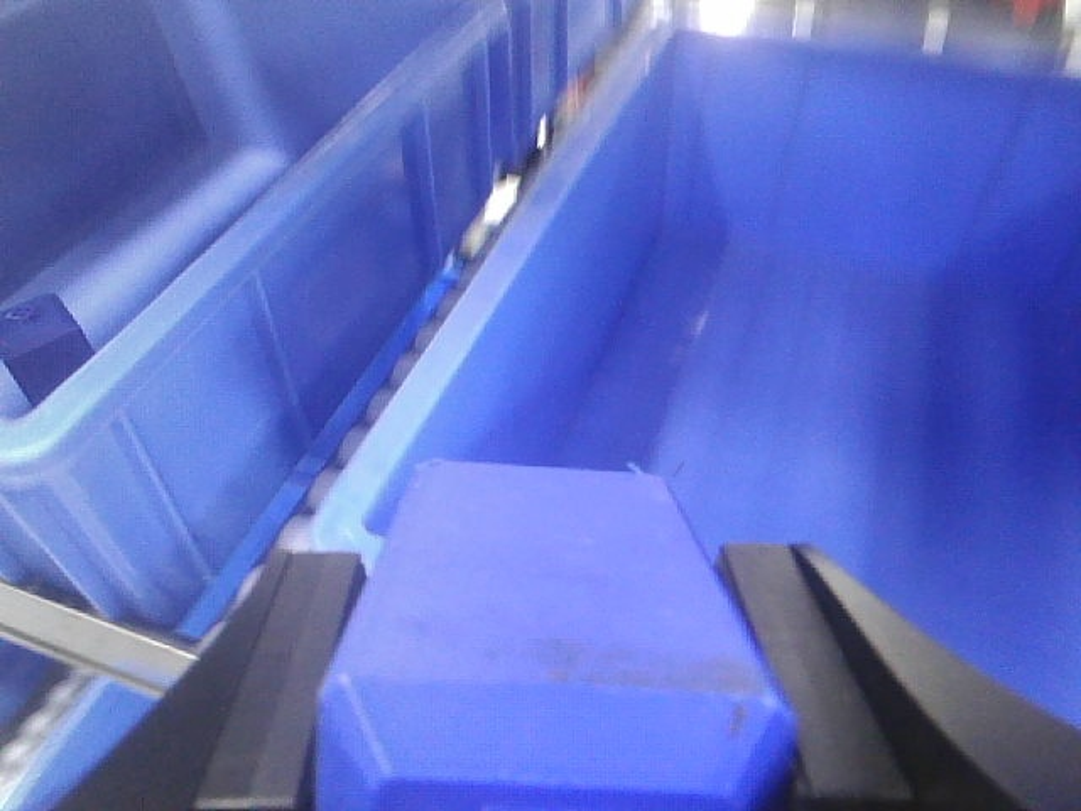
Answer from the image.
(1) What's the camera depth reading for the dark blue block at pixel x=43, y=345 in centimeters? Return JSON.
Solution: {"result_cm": 50.9}
